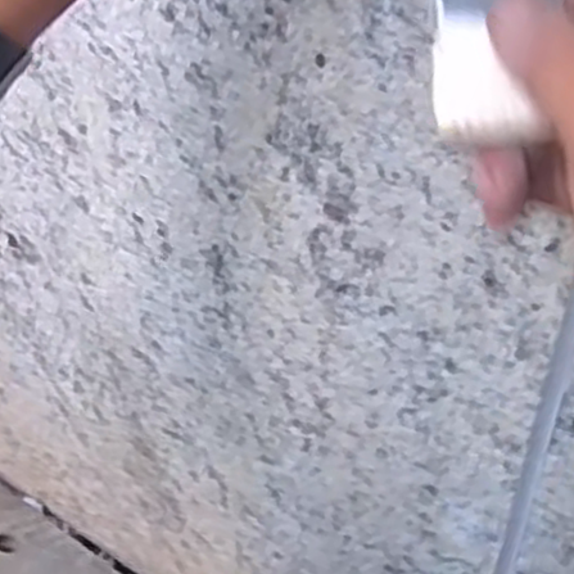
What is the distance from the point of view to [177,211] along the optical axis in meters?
0.55

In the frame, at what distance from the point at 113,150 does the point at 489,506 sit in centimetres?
30.2

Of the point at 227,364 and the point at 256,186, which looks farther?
the point at 227,364

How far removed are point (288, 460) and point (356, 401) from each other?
0.11m

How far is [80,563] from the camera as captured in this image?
3.085 ft

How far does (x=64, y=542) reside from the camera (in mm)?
959

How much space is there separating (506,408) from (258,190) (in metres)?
0.17

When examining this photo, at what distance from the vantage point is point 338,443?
1.955 ft

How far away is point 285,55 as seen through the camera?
0.43 m

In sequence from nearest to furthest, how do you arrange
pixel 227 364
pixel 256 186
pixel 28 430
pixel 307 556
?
pixel 256 186
pixel 227 364
pixel 307 556
pixel 28 430

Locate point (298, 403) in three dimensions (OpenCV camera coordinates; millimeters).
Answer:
(7, 74, 596)

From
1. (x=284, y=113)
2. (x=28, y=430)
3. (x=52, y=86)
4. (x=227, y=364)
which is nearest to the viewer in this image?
(x=284, y=113)

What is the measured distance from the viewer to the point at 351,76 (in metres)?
0.42

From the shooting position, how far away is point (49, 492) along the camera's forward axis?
96.4 cm

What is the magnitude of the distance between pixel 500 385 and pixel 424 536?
0.17 m

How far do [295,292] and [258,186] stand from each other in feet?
0.23

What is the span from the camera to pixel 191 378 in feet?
2.17

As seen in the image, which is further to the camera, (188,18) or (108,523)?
(108,523)

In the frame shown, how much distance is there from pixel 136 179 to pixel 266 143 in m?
0.12

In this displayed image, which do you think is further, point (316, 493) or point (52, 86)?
point (316, 493)

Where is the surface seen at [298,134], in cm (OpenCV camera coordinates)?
(0.6, -7.5, 45.7)

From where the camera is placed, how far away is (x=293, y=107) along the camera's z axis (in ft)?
1.47

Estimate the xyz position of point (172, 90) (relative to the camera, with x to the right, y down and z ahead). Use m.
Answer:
(-0.061, -0.105, 0.495)
